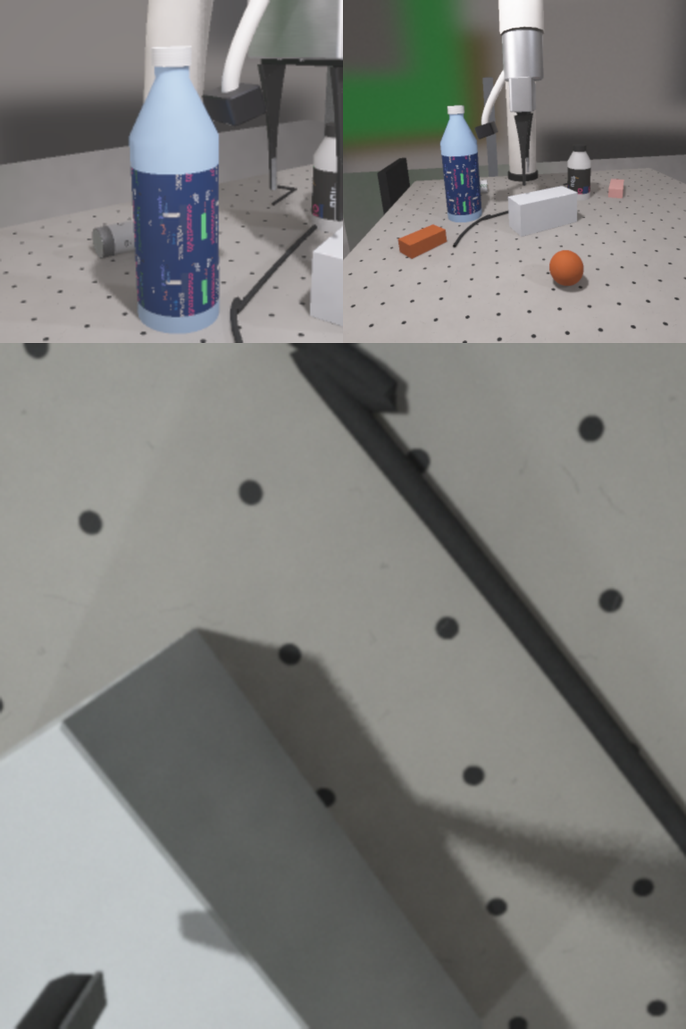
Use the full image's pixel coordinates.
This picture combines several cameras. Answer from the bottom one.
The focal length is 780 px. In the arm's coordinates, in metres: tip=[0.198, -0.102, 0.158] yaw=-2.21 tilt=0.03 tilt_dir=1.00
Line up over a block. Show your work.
Block: at (185, 872)
Where the gripper would land: (478, 760)
Gap right in the picture ≈ -0.045 m
Gap up in the picture ≈ 0.005 m, ignoring height (the point only appears below the landing spot because of the viewpoint)
Picture right, in the arm's axes = (cos(yaw), sin(yaw)) = (cos(-2.21), sin(-2.21)) = (-0.597, -0.803)
Picture up, in the arm's axes = (-sin(yaw), cos(yaw)) = (0.803, -0.597)
Move = gap right * picture right + gap up * picture up = -0.045 * (-0.597, -0.803) + 0.005 * (0.803, -0.597) = (0.031, 0.033) m
Goal = tip + move = (0.198, -0.102) + (0.031, 0.033) = (0.229, -0.069) m
Distance to move = sqrt(0.031^2 + 0.033^2) = 0.045 m
Already lined up (within 0.02 m)? 0.045 >= 0.02, so no
